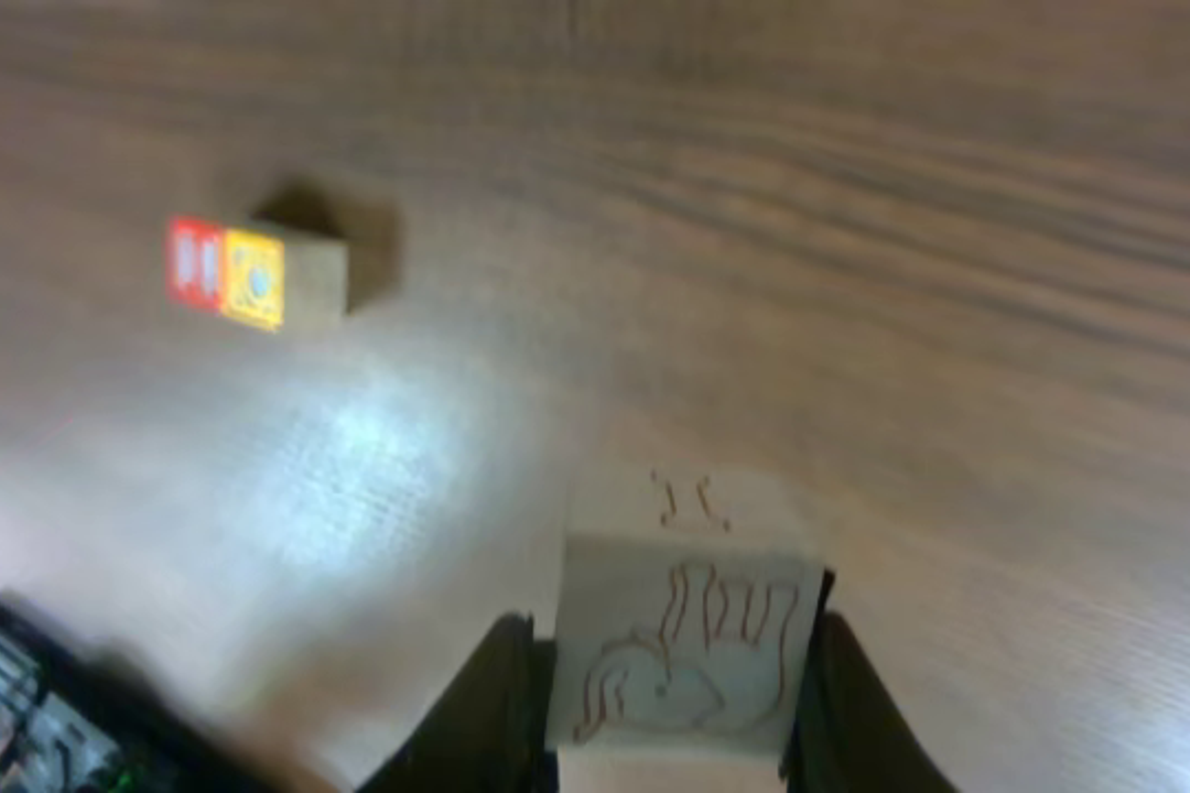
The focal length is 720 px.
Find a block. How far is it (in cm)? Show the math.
Location: (693, 565)
Edge pixels: (560, 601), (811, 623)
Size in the image = sqrt((811 - 560)^2 + (623 - 601)^2) = 252 px
Physical size ≈ 3.0 cm
Distance from the camera = focal length * physical size / size in the image = 720 * 3.0 / 252 = 8.6 cm
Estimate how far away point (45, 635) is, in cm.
44.2
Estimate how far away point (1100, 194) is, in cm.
16.5
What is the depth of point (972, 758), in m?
0.201
